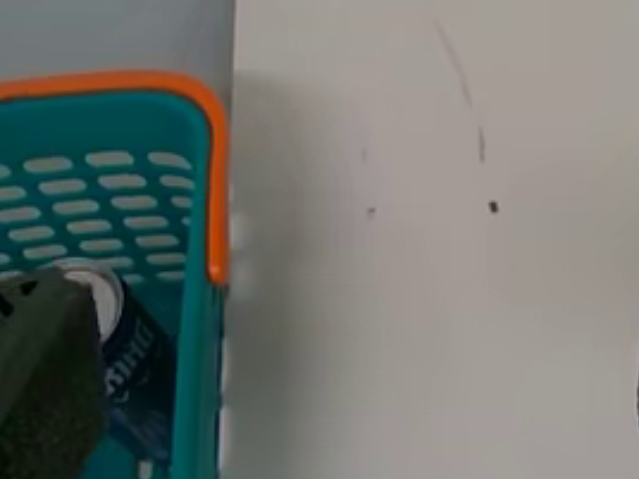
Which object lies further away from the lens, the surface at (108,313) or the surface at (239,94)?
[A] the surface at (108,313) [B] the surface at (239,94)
[B]

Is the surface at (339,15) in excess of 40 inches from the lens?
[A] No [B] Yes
[A]

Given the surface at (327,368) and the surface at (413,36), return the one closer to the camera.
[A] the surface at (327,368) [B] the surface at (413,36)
[A]

